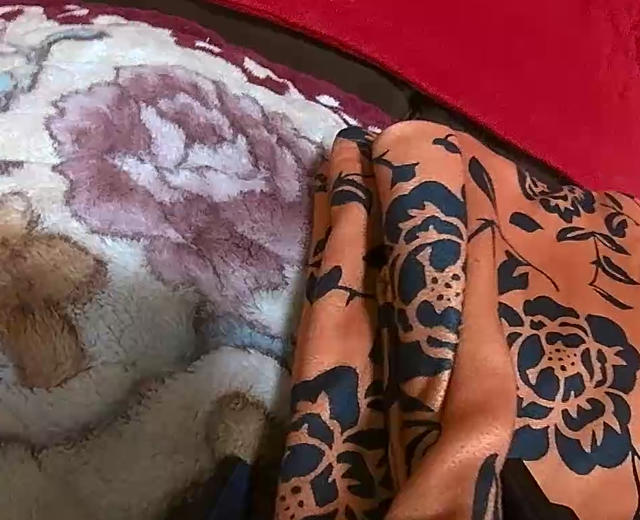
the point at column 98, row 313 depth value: 12 centimetres
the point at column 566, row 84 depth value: 36 centimetres
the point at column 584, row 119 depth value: 37 centimetres
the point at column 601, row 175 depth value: 38 centimetres
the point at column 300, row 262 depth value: 17 centimetres
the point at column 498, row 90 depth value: 35 centimetres
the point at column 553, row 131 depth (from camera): 37 centimetres
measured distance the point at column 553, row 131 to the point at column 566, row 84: 6 centimetres
